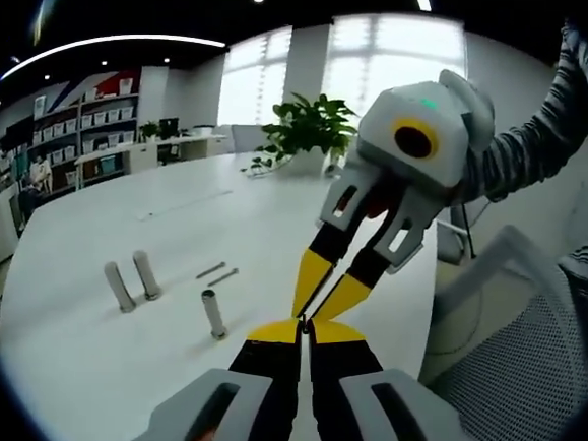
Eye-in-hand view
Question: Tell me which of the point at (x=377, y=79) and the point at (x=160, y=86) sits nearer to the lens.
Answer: Comparing the point at (x=377, y=79) with the point at (x=160, y=86), the nearer to the camera is the point at (x=377, y=79).

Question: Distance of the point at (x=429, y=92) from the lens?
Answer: The point at (x=429, y=92) lies at roughly 0.09 meters from the camera.

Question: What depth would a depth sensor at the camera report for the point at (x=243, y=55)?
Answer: The point at (x=243, y=55) is at a depth of 3.14 meters.

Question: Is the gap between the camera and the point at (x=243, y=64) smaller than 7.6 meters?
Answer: yes

